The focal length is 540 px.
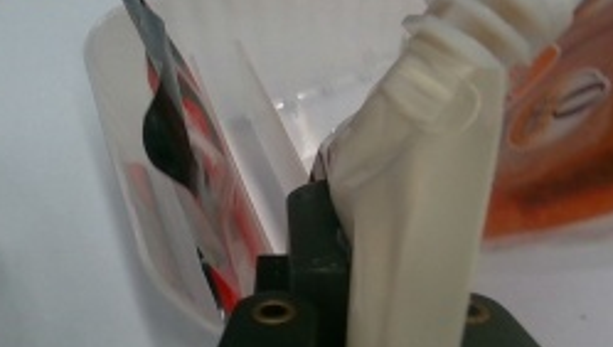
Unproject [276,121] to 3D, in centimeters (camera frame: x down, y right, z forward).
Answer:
(-2.8, -1.7, 29.9)

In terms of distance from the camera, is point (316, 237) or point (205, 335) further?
point (205, 335)

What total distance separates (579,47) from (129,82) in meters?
0.186

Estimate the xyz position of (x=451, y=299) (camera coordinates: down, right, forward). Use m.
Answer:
(0.015, 0.017, 0.063)

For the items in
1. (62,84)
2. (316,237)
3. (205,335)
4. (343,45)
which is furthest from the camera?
(62,84)

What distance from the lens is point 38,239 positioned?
0.276 m

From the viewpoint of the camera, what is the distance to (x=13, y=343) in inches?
9.77

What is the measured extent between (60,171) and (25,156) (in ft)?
0.084

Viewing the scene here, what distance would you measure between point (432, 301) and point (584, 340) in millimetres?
219

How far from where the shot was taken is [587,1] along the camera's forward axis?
0.212 meters

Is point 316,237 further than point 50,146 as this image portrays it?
No

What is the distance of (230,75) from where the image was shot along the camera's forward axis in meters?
0.282

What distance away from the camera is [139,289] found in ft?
0.852

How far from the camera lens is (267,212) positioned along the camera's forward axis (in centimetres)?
28.1

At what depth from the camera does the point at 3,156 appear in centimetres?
30.4

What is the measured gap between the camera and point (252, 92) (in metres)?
0.301

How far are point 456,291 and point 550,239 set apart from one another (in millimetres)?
125
